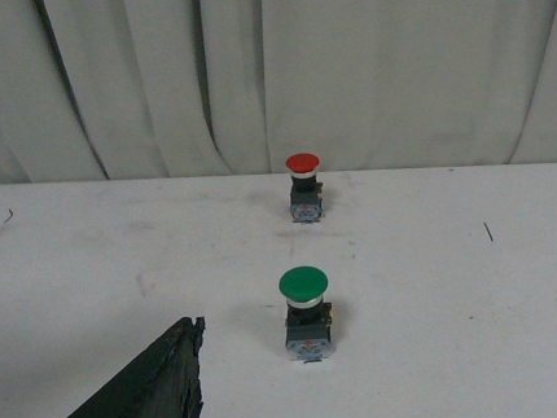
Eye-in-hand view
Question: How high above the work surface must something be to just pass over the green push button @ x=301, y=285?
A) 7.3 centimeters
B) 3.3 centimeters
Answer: A)

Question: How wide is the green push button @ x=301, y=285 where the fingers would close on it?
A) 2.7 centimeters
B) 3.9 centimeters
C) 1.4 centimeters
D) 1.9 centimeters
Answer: B)

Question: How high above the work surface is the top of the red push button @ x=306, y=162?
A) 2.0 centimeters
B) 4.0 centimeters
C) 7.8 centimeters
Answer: C)

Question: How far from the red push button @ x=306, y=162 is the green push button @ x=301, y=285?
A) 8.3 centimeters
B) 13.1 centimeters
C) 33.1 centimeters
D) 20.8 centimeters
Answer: D)

